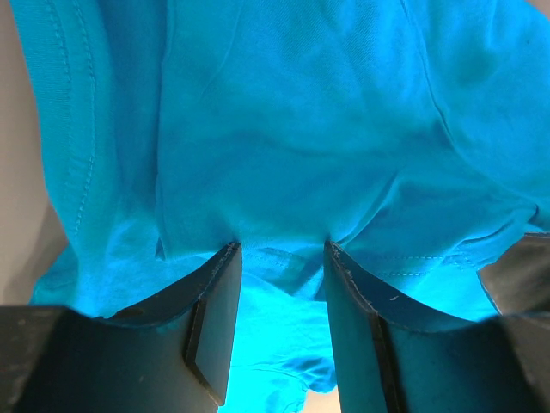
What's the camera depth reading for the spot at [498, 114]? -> About 0.174 metres
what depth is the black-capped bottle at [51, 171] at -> Not in the image
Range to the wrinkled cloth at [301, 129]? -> About 0.155 metres
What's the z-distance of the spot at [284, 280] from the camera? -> About 0.192 metres
